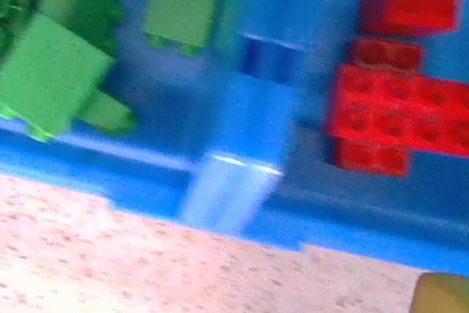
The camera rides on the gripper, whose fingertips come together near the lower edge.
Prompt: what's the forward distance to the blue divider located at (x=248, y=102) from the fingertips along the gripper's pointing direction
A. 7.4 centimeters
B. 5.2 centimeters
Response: A

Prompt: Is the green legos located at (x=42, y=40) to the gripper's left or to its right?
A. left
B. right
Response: A

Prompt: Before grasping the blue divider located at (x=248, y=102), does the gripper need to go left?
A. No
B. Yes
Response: A

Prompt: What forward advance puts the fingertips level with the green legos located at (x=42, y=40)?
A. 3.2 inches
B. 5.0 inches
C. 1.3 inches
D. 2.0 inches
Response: B

